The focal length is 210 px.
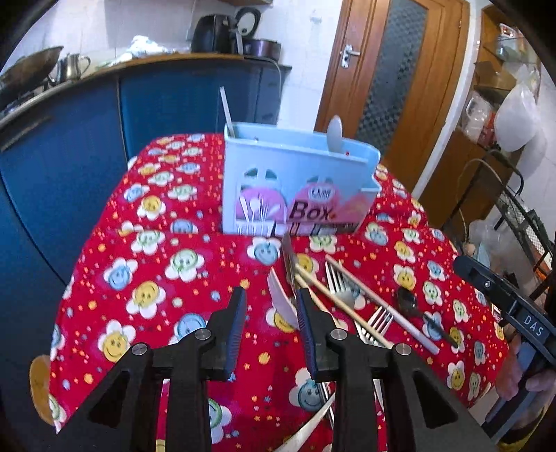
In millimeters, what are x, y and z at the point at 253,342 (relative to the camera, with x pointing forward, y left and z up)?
(162, 17, -87)

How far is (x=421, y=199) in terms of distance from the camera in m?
1.26

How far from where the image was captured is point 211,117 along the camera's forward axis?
0.79 meters

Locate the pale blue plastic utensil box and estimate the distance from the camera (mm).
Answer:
(299,184), 207 mm

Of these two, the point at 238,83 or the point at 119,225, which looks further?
the point at 238,83

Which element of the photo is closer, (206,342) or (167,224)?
(206,342)

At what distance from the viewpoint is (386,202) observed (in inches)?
13.68

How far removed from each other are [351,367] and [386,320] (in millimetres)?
161

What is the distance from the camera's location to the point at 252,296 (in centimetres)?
19.4

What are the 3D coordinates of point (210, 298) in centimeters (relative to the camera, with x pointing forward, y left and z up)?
(18.4, 5.8, -5.5)

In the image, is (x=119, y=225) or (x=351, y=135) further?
(x=351, y=135)

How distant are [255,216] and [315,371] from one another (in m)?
0.18

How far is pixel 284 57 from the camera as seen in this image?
1118 millimetres

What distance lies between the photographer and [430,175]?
1162mm

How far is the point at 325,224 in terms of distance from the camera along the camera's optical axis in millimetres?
256

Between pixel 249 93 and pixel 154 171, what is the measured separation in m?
0.93

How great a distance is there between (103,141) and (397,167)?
1.68 m

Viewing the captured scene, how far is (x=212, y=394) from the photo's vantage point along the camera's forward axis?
12.6 centimetres
